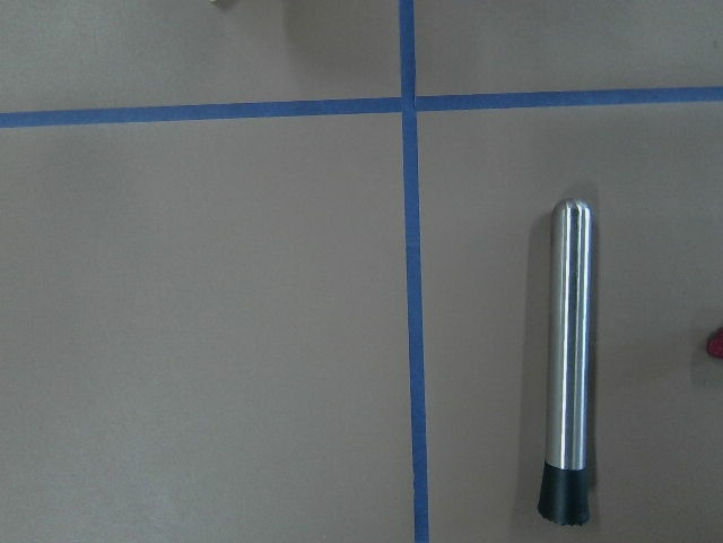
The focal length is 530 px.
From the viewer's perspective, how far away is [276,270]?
356 millimetres

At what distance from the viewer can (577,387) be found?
338mm

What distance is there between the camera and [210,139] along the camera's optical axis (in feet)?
1.155

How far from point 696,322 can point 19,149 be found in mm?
472

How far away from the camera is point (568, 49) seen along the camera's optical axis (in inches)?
13.65

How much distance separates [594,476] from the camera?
36.0 cm

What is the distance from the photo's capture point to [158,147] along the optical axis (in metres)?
0.352

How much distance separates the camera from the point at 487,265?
35.4 centimetres

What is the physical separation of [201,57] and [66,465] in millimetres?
294

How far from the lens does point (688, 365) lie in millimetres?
356

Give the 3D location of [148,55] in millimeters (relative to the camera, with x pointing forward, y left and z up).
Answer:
(350, 142, 146)

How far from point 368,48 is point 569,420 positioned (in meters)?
0.276

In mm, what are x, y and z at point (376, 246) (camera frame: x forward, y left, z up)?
(354, -10, 19)

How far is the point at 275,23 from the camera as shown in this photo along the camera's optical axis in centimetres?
34.8

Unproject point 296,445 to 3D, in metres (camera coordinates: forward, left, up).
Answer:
(0.361, 0.045, -0.117)

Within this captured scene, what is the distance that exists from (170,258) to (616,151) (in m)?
0.308

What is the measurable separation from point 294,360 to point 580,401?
0.621 feet

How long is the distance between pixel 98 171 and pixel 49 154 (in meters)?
0.036
